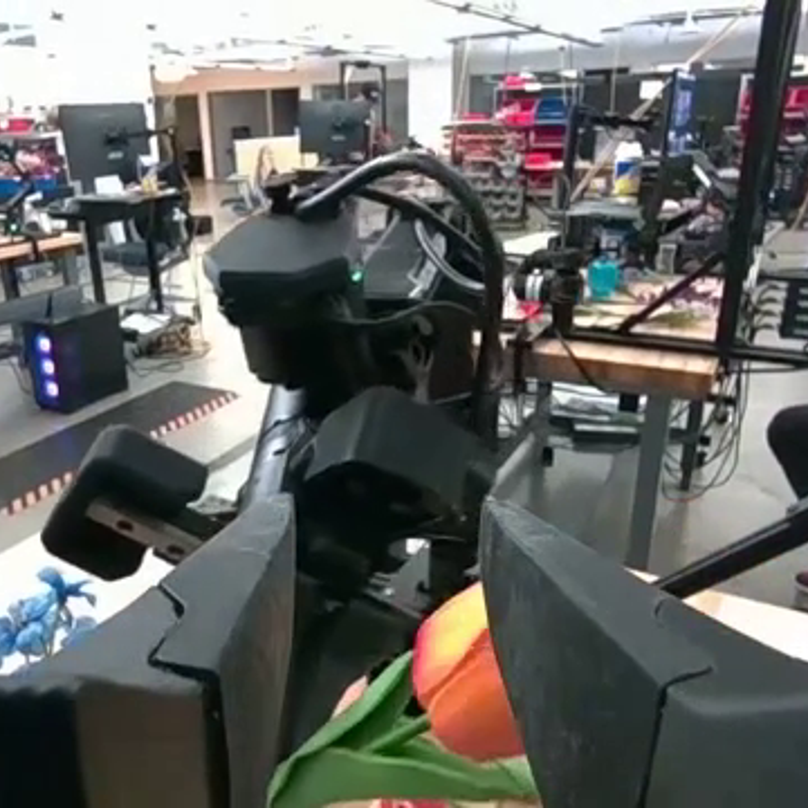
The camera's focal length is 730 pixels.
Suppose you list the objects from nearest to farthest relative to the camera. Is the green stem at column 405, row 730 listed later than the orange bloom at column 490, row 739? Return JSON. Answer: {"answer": "yes"}
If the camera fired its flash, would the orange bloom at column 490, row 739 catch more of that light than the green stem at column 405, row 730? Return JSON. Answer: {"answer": "yes"}
